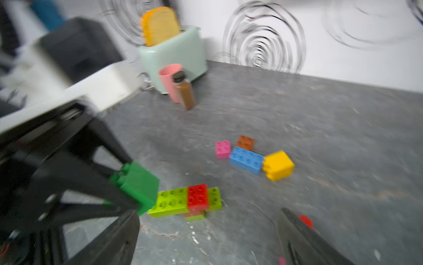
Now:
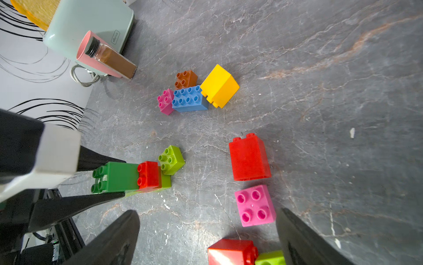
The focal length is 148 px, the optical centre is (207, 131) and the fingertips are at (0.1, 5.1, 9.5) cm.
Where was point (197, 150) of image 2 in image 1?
[241, 203]
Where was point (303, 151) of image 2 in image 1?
[339, 250]
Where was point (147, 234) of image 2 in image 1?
[162, 259]
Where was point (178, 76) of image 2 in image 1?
[243, 138]
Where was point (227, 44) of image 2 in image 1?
[284, 138]
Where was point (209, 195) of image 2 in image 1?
[246, 249]
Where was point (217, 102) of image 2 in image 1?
[273, 176]
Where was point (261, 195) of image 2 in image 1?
out of view
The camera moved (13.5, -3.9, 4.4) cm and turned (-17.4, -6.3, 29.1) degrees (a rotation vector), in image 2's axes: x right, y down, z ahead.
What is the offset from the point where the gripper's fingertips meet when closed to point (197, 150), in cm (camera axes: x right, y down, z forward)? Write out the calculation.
In image 1: (241, 203)
Lens distortion: small
Corrected for the turn = (241, 203) rotated by (17.4, 6.3, -29.1) degrees = (274, 129)
Parallax in x = 274 - 197 = 77 px
Pixels from centre = 274 - 207 = 67 px
Depth = (focal length * move right - pixels from centre * move ahead) / parallax = (148 * 13.5 - 67 * 4.4) / 77 = (1998 - 294.8) / 77 = 1703.2 / 77 = 22.1 cm
Right of the camera: about -1.5 cm
Down from the camera: about 2.6 cm
From the fingertips = (right, down, depth) - fingertips = (-1.5, 2.6, 22.1) - (0.1, 5.1, 9.5) = (-1.6, -2.5, 12.6) cm
Between the fingers? no
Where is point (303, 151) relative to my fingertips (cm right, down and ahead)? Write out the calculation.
In image 1: (339, 250)
Lens distortion: small
Corrected for the turn = (339, 250) rotated by (17.4, 6.3, -29.1) degrees = (385, 123)
Parallax in x = 385 - 303 = 82 px
Pixels from centre = 385 - 207 = 178 px
Depth = (focal length * move right - pixels from centre * move ahead) / parallax = (148 * 13.5 - 178 * 4.4) / 82 = (1998 - 783.2) / 82 = 1214.8 / 82 = 14.8 cm
Right of the camera: about 9.6 cm
Down from the camera: about 1.8 cm
From the fingertips = (right, down, depth) - fingertips = (9.6, 1.8, 14.8) - (0.1, 5.1, 9.5) = (9.5, -3.3, 5.3) cm
Between the fingers? no
